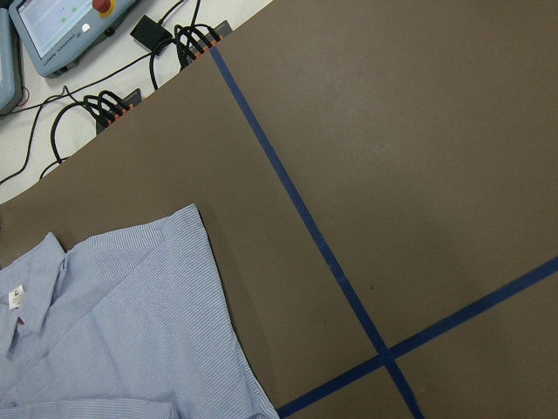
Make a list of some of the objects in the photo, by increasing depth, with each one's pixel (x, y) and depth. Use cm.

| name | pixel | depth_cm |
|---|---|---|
| blue striped shirt | [139, 312] | 44.7 |
| black power adapter | [147, 32] | 67.0 |

